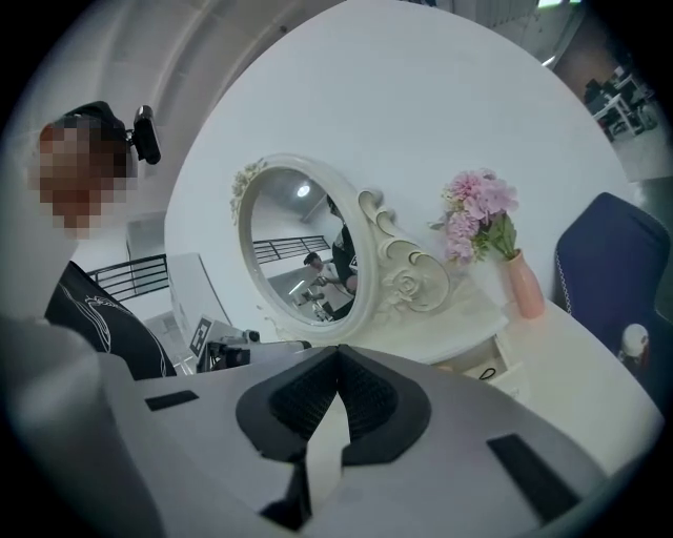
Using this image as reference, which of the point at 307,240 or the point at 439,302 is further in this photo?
the point at 307,240

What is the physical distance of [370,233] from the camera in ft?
1.145

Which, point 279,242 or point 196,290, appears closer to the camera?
point 279,242

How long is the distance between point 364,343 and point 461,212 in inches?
15.48

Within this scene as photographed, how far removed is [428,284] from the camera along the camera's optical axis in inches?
12.35

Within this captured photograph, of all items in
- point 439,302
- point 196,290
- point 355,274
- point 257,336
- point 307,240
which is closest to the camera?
point 257,336

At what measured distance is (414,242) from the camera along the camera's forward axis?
315 millimetres

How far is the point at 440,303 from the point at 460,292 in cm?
4.8

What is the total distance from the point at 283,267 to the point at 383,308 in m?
0.407

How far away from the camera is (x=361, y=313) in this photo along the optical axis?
0.398 m

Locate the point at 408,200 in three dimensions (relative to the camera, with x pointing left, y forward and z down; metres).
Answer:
(-0.168, 0.331, -0.160)

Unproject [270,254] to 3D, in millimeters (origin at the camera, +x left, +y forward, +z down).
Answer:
(265, 623, -60)

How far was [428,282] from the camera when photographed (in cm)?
31.3

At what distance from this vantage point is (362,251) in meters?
0.359

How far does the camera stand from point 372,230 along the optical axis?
34.8 centimetres

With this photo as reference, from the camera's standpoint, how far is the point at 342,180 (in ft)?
1.242

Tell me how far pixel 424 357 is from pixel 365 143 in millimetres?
489

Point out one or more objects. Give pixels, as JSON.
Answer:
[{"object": "vase", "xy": [523, 290]}]
